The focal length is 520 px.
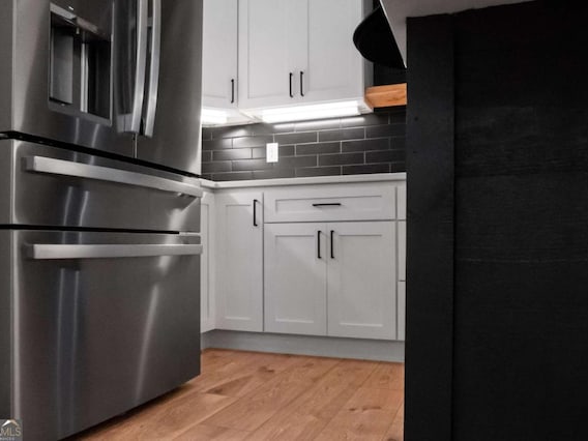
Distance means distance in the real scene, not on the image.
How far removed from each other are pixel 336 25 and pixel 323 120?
0.57 metres

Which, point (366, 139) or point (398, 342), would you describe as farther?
point (366, 139)

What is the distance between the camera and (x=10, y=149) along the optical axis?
131 cm

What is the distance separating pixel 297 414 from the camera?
1761 millimetres

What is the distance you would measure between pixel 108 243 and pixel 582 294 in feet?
4.31

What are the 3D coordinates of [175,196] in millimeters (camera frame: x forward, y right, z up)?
(1948, -445, 91)

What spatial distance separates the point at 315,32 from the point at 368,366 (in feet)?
6.01

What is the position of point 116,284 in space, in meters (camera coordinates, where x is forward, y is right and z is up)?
(1.64, -0.56, -0.20)

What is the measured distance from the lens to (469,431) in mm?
762

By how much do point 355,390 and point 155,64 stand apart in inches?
56.3

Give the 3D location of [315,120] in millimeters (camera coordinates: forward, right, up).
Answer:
(3228, 132, 620)

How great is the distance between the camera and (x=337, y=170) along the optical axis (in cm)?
316

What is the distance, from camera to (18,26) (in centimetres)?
132

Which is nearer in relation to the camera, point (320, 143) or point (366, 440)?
point (366, 440)

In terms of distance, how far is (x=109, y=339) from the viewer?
1.61m

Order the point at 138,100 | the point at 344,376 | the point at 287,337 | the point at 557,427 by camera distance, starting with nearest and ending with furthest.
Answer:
the point at 557,427 < the point at 138,100 < the point at 344,376 < the point at 287,337

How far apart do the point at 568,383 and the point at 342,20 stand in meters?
2.55

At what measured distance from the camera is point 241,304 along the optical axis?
2.80 metres

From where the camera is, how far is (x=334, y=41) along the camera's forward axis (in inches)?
114

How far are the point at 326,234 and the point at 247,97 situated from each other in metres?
0.98

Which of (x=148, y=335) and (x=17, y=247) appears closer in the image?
(x=17, y=247)

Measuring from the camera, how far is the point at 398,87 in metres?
2.81

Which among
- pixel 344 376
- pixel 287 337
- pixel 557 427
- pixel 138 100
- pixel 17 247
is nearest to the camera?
pixel 557 427
